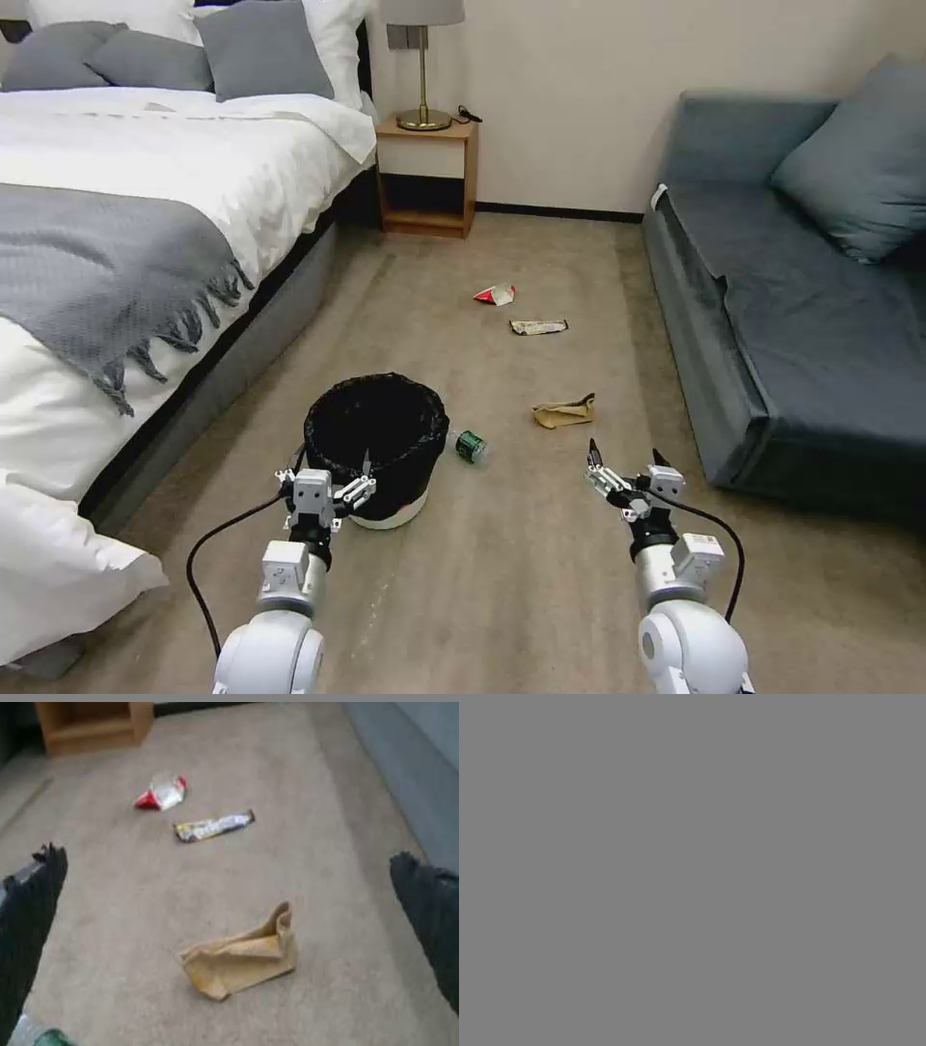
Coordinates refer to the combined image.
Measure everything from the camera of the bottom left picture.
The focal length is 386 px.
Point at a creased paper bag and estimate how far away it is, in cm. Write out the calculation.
Position in the image: (242, 956)
Edge pixels: (191, 983), (293, 933)
Apparent size = sqrt((293 - 191)**2 + (983 - 933)**2) = 114 px
True size ~ 16.8 cm
Depth = focal length * true size / apparent size = 386 * 16.8 / 114 = 56.9 cm
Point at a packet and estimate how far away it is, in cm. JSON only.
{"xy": [161, 792], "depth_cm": 110.8}
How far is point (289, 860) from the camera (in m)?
0.826
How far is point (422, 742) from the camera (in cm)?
72.7
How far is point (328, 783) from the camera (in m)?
1.063
